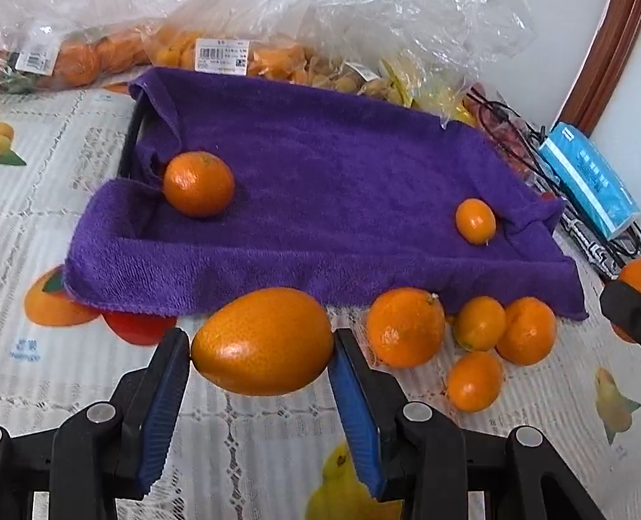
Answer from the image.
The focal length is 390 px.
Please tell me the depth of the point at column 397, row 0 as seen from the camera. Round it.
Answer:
around 12 in
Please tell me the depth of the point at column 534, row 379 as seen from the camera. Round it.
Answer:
around 9 in
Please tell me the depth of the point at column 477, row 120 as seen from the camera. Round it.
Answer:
around 17 in
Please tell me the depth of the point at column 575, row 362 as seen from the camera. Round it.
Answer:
around 10 in
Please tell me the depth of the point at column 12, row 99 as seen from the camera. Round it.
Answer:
around 10 in
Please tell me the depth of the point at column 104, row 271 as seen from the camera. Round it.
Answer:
around 6 in
